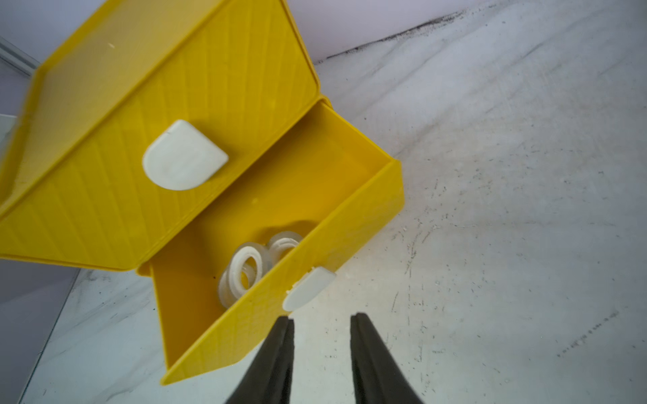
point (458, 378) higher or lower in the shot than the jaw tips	lower
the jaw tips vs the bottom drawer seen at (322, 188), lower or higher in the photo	lower
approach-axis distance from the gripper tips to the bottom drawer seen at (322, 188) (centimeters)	13.3
